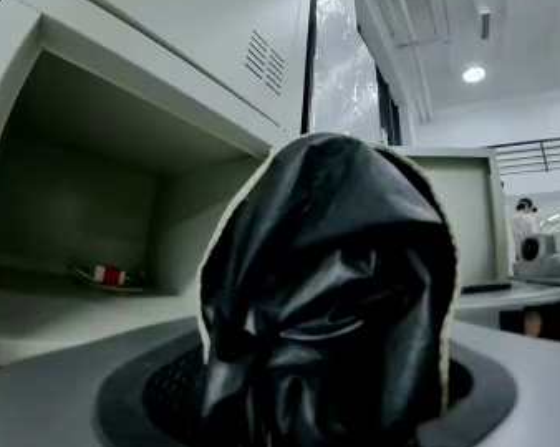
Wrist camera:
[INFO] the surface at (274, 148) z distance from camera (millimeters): 279
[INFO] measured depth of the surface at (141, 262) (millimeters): 498
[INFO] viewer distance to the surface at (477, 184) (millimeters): 217
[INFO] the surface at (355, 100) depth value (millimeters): 547
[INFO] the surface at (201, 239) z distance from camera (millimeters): 388
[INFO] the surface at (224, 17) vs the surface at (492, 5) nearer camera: surface at (224, 17)
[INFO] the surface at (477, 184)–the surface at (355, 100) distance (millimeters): 424
